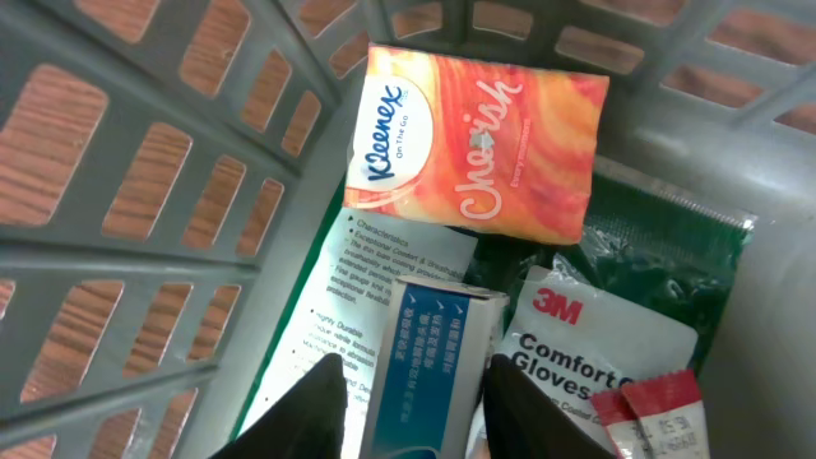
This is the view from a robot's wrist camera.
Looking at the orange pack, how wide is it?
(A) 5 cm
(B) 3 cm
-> (A)
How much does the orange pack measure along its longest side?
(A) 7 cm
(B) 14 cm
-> (A)
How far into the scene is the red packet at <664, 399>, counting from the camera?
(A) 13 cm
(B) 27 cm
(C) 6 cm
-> (A)
